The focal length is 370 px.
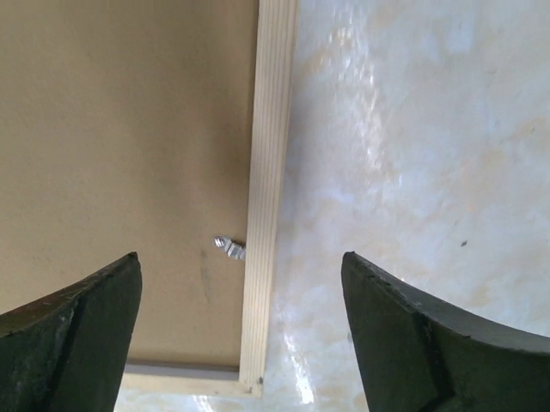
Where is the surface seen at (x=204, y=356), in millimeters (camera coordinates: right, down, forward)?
(-44, 94, 229)

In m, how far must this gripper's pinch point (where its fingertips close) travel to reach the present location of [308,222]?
0.062

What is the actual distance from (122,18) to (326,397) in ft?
0.847

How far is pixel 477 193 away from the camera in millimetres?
196

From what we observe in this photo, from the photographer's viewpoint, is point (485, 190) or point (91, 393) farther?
point (485, 190)

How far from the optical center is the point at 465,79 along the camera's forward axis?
0.172 metres

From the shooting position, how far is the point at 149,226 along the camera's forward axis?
19.5 cm

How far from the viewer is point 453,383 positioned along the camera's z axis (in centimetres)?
7.1

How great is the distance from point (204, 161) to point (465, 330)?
138 mm

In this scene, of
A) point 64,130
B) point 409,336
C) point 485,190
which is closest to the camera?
point 409,336

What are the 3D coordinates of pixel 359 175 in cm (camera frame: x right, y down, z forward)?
(4.2, -1.5, 19.0)

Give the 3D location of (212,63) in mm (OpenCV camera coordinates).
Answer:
(-28, -64, 165)

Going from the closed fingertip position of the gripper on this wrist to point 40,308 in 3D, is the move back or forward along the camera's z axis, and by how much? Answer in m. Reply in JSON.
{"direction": "back", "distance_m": 0.064}

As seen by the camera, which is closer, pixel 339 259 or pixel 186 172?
pixel 186 172

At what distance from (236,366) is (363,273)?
0.143m

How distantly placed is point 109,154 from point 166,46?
5.9 cm

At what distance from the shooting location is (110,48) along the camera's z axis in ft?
0.526

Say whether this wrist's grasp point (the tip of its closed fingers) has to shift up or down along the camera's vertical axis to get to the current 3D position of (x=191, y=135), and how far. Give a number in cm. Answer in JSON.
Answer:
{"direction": "up", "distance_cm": 5.6}

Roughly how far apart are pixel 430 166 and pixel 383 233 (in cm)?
4.2

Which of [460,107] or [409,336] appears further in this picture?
[460,107]

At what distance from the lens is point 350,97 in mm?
174

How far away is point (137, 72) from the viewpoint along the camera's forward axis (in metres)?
0.165

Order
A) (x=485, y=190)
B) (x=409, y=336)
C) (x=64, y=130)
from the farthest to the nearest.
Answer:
1. (x=485, y=190)
2. (x=64, y=130)
3. (x=409, y=336)

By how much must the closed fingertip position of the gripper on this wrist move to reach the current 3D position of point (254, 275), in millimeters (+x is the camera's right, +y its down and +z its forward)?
(2, 17, 57)

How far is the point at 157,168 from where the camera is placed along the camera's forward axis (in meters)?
0.183

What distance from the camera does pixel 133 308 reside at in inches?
5.19

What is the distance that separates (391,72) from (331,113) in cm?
3.1
